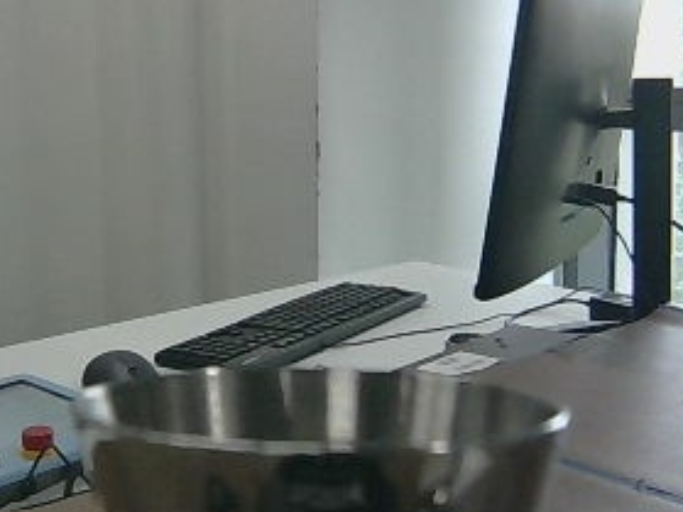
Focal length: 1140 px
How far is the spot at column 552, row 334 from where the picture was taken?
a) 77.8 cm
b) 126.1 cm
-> b)
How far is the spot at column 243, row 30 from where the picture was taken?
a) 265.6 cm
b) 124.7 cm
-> a)
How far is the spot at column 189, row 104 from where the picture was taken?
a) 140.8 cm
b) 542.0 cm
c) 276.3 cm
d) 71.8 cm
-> c)
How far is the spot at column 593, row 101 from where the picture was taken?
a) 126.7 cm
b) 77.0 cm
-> a)
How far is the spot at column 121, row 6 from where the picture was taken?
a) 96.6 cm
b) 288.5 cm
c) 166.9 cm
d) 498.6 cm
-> b)
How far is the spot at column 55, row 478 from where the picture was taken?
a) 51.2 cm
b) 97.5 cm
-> b)
